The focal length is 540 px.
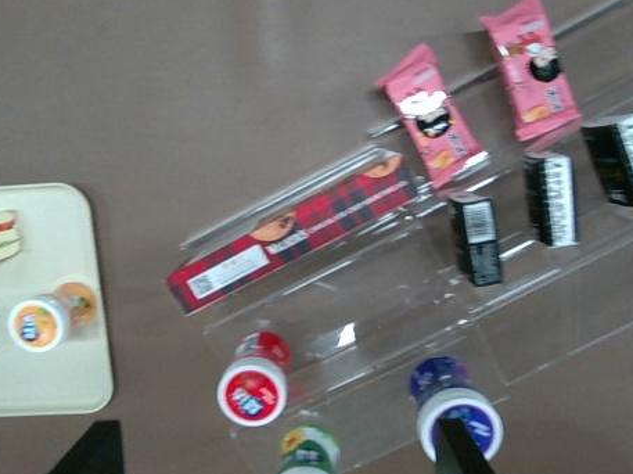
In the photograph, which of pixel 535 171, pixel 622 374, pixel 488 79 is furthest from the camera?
pixel 622 374

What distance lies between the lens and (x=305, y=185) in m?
0.571

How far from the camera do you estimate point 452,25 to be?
54.6cm

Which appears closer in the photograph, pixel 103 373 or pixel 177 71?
pixel 177 71

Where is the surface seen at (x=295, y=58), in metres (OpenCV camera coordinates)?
(-0.022, -0.185, 0.556)

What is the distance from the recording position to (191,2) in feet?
1.805

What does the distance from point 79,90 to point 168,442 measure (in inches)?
16.18

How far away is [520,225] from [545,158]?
15.3 cm

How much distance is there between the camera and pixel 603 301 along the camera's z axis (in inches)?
23.12

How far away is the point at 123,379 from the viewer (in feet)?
2.019

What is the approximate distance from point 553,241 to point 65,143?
497mm

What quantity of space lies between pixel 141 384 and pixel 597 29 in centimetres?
62.6

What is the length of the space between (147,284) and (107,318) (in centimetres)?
6.2

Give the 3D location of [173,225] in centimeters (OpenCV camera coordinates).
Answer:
(-15.7, -1.3, 58.7)

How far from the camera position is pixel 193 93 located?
0.564 metres

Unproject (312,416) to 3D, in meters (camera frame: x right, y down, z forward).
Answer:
(-0.004, 0.158, 0.467)

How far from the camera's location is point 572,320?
0.592 meters

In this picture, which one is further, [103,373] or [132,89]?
[103,373]

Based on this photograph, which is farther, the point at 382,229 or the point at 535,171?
the point at 382,229

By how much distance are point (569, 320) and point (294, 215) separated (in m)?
0.345

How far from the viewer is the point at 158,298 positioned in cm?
60.0

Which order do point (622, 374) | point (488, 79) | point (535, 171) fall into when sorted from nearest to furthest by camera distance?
point (535, 171) < point (488, 79) < point (622, 374)

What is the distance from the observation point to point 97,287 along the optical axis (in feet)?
1.953
